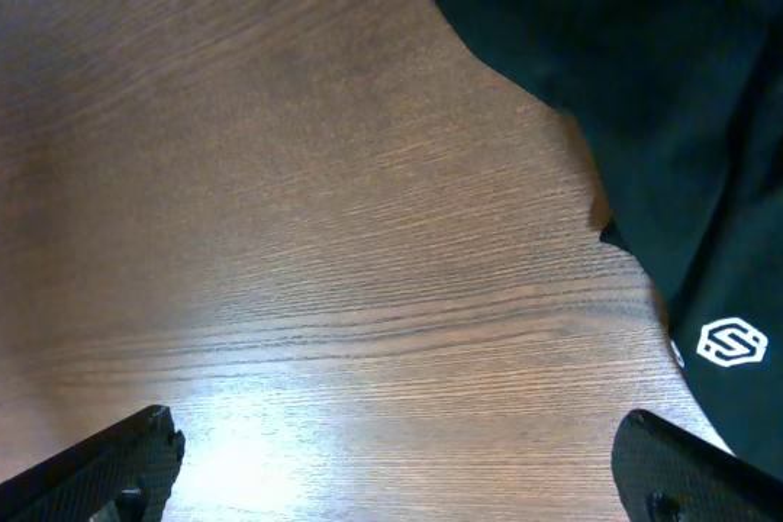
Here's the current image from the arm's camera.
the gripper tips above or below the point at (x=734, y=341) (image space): below
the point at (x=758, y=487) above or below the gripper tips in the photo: below
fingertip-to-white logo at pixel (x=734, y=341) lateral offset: right by 13.2 cm
